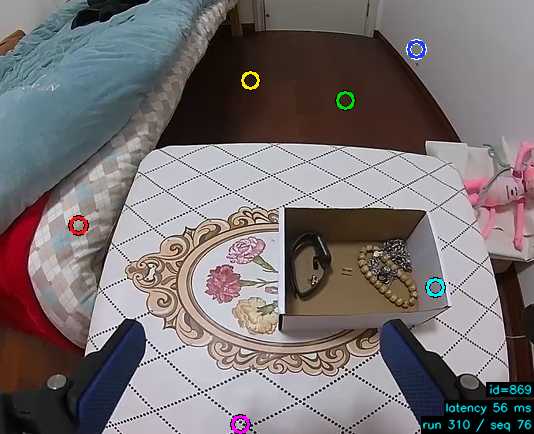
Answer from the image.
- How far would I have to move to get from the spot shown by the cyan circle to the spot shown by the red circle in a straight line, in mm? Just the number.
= 488
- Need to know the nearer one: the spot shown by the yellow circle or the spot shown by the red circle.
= spot shown by the red circle
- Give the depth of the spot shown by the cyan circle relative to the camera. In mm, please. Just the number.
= 264
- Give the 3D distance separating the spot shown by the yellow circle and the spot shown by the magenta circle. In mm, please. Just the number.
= 1509
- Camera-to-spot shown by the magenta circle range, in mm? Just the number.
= 239
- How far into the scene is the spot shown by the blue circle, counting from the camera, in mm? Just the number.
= 1301
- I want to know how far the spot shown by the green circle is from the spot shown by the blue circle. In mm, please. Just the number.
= 644
